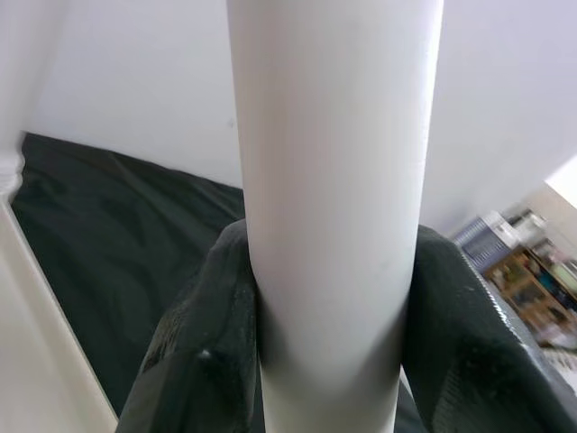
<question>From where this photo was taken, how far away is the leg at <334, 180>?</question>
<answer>0.057 metres, roughly.</answer>
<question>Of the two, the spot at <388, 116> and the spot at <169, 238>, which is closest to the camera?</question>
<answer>Going with the spot at <388, 116>.</answer>
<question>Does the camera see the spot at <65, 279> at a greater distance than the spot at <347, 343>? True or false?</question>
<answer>True</answer>
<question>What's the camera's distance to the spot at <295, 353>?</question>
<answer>Close to 0.068 metres.</answer>
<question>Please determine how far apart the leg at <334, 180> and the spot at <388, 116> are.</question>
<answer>It comes to 0.013 metres.</answer>
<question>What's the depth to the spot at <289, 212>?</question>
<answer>Maybe 0.060 metres.</answer>
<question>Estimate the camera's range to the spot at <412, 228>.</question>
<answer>Around 0.064 metres.</answer>
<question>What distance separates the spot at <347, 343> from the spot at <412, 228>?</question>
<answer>My estimate is 0.023 metres.</answer>
